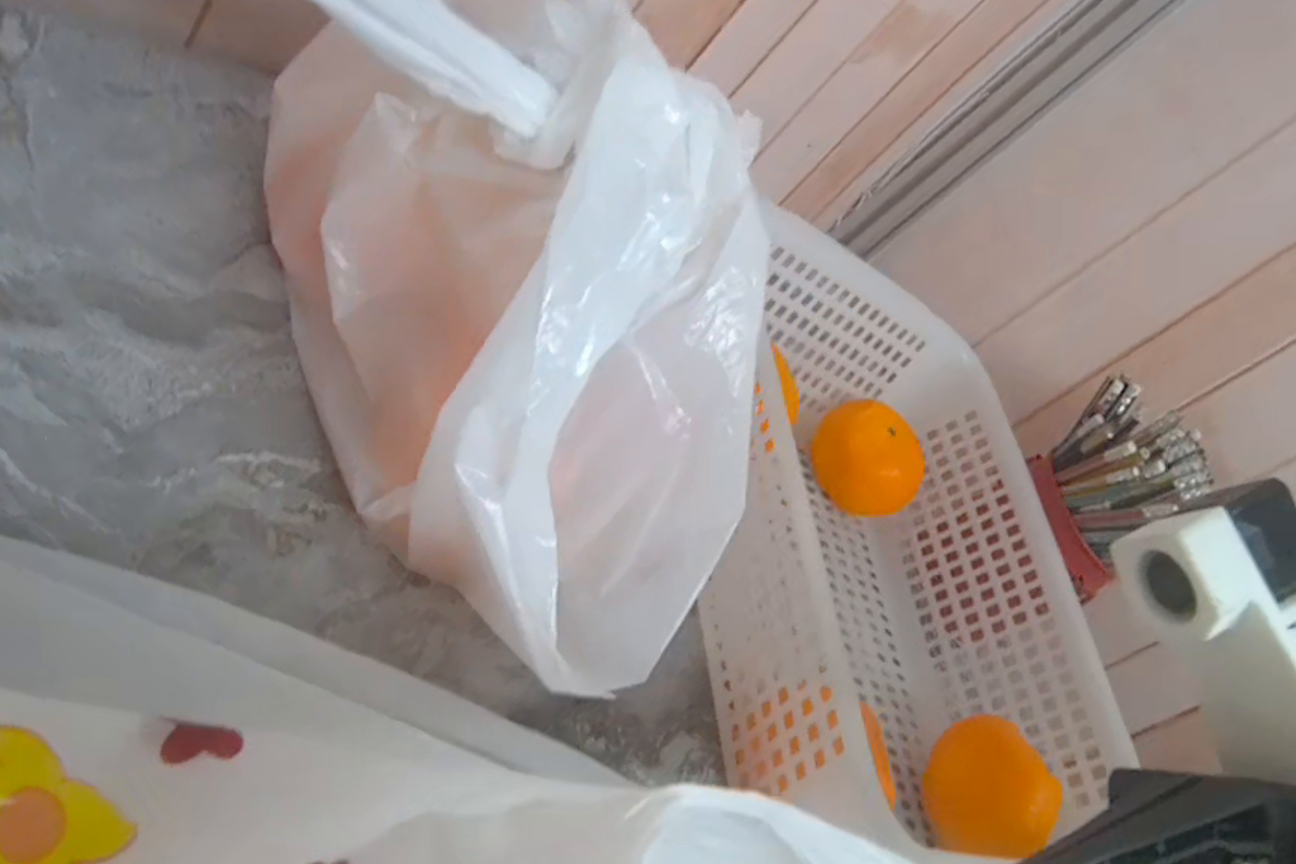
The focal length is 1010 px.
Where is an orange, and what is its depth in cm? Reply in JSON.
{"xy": [991, 784], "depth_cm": 53.1}
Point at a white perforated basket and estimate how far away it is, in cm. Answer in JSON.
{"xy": [920, 616], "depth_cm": 66.4}
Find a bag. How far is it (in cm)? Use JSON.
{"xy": [509, 194], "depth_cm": 33.1}
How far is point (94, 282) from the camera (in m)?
0.368
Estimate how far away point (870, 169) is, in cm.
83.0
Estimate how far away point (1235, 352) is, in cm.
71.4
